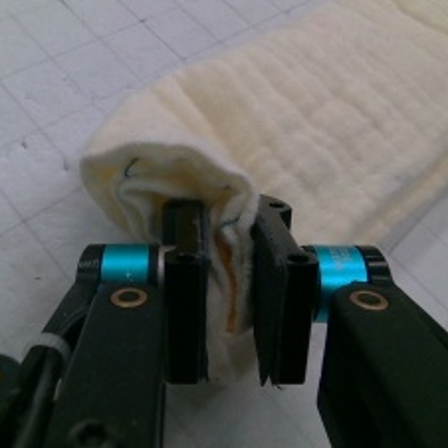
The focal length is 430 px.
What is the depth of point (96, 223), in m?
0.116
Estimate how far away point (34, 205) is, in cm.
11.7
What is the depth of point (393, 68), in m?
0.129
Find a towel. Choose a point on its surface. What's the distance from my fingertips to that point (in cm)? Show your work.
Where the fingertips would meet: pixel (217, 238), depth ≈ 11.4 cm
Towel: pixel (336, 115), depth ≈ 10.9 cm
Forward = object depth - fingertip depth = 10.9 - 11.4 = -0.5 cm
Right of the fingertips ≈ 3.0 cm
Down from the fingertips ≈ -3.1 cm
Total distance = √(forward² + right² + down²) = √((-0.5)² + 3.0² + (-3.1)²) = 4.3 cm
